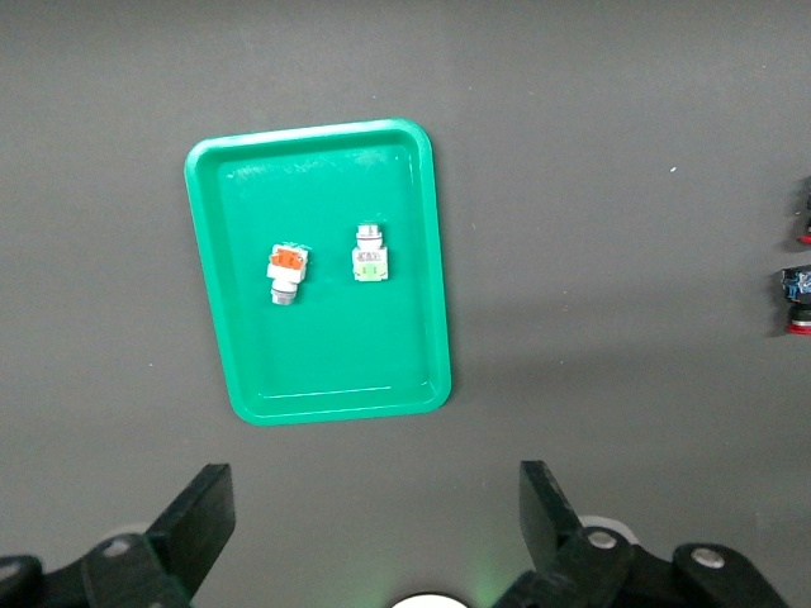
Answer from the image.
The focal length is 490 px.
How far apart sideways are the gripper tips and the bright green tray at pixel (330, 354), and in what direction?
Close to 8.6 centimetres left.
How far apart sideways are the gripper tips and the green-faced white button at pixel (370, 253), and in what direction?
Close to 3.3 centimetres left.
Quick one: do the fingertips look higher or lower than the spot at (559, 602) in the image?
In the image, the fingertips appear higher than the spot at (559, 602).
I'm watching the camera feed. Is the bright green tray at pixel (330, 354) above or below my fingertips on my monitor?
The bright green tray at pixel (330, 354) appears above the fingertips in the image.
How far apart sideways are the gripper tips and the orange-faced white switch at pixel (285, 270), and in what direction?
Close to 12.8 centimetres left.
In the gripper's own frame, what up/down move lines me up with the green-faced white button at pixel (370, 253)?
Go 9.0 centimetres up.
